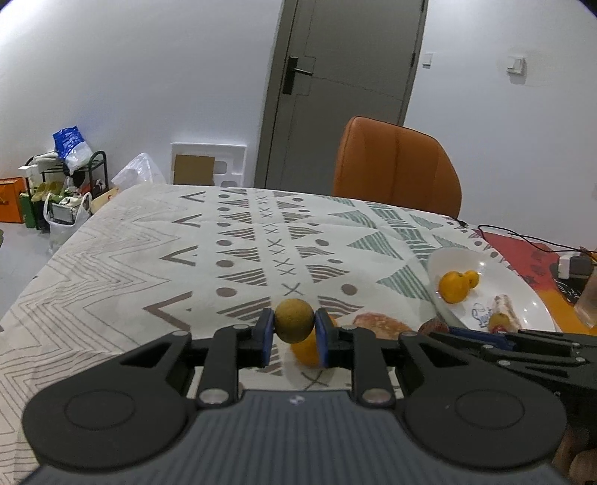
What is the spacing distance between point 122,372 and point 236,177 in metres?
1.655

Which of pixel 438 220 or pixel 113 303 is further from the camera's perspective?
pixel 438 220

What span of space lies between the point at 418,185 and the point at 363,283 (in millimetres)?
644

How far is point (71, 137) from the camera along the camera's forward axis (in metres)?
1.170

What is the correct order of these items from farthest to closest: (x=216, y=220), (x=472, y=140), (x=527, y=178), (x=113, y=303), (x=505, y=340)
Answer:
(x=472, y=140) → (x=527, y=178) → (x=216, y=220) → (x=113, y=303) → (x=505, y=340)

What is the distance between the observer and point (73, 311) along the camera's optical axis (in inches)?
7.32

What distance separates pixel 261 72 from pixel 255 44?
0.584 ft

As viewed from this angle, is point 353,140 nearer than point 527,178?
Yes

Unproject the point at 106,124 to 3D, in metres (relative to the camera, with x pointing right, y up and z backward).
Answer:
(-1.172, 0.770, -1.288)

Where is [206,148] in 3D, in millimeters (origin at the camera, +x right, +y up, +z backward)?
(-525, 589, -1489)

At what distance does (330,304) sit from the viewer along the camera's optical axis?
0.862 ft

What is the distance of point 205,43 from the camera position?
46.36 inches

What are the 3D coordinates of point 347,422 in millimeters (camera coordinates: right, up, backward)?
(10, -35, -48)

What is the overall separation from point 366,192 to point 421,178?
23.1 centimetres

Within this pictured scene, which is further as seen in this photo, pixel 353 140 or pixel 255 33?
pixel 255 33

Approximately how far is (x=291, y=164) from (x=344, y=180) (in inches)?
41.67

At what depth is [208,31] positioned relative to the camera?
1.137 meters

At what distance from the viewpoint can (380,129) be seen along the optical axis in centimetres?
73.6

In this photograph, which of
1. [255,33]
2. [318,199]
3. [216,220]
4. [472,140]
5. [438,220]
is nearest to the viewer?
[216,220]

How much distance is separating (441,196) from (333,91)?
40.56 inches

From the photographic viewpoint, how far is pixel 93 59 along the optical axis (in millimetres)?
1031

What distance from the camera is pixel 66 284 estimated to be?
207 mm

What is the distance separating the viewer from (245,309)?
0.236 m
